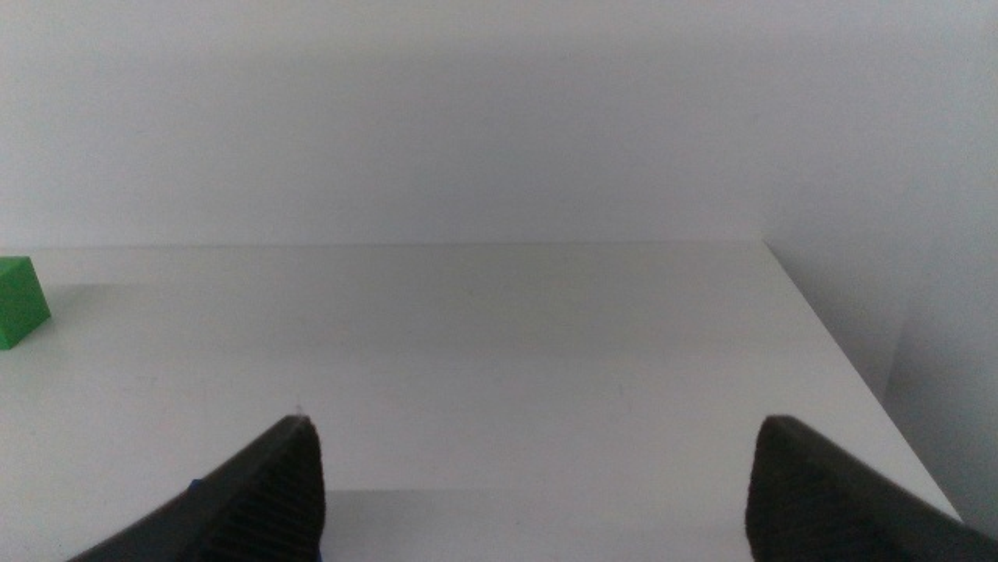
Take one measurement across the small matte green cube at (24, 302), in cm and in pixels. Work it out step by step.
Real size ~ 5.9 cm
Edge pixels: (24, 258), (24, 336)
Apparent size = 336 - 258 = 78 px
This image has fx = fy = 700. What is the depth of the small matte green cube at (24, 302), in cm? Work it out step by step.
Distance from the camera = focal length * real size / apparent size = 700 * 5.9 / 78 = 52.9 cm
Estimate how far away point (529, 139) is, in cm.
64.1
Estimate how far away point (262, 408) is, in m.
0.441
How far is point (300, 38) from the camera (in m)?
0.605
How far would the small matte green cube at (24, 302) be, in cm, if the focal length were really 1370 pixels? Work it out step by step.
Distance from the camera = focal length * real size / apparent size = 1370 * 5.9 / 78 = 103.6 cm
